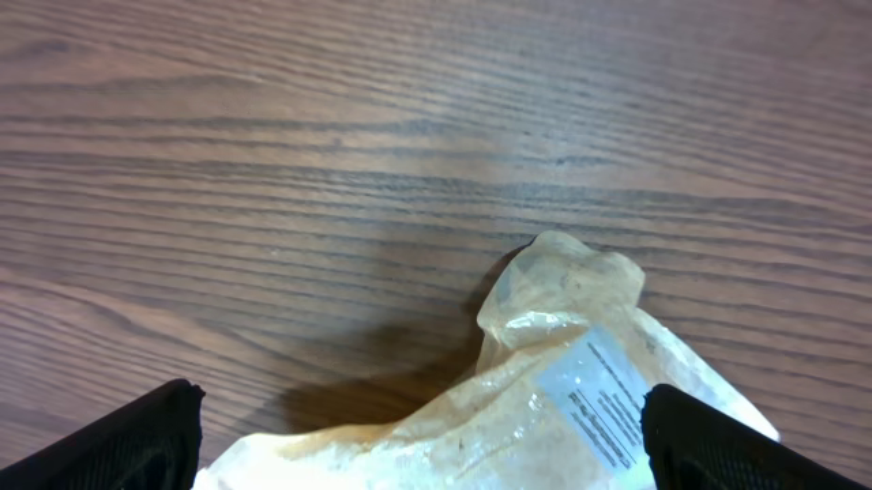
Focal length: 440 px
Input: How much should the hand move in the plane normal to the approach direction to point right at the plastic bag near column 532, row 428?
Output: Go 35 mm to the right and 51 mm down.
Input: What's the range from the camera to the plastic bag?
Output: Looks like 153 mm.
